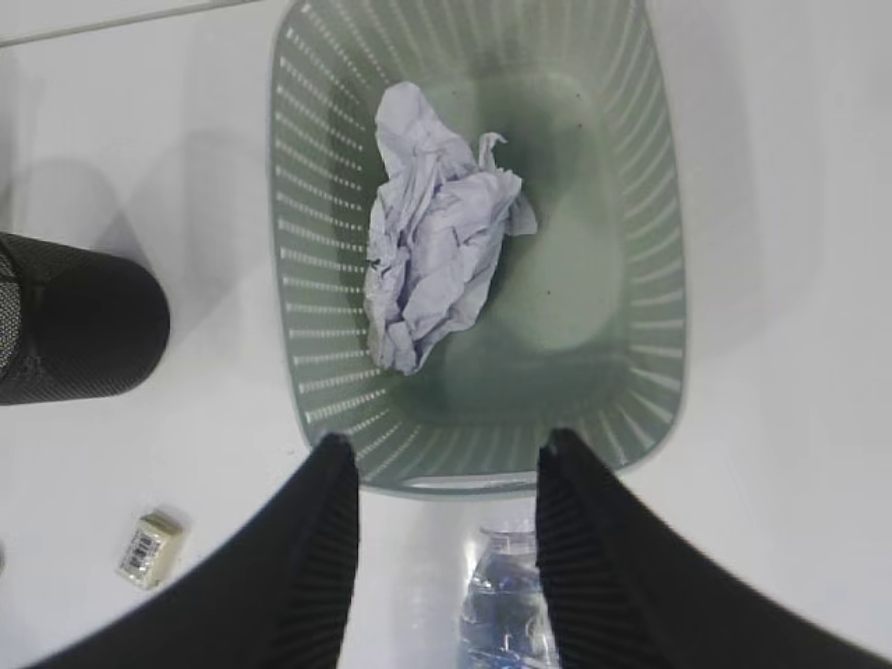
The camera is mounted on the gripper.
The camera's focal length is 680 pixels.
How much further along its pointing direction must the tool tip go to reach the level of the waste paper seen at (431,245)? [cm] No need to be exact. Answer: 20 centimetres
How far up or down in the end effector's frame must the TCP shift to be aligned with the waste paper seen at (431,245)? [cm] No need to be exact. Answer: Down by 3 centimetres
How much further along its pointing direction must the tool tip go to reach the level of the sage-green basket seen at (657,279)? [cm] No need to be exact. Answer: 16 centimetres
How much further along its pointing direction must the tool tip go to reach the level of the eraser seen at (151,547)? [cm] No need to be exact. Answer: 18 centimetres
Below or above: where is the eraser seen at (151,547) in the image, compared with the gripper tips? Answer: Below
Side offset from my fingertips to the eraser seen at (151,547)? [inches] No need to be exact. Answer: Left by 6 inches
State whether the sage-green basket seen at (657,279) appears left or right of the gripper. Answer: Right
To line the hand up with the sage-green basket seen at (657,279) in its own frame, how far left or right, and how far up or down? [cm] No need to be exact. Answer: Right by 9 centimetres / down by 3 centimetres
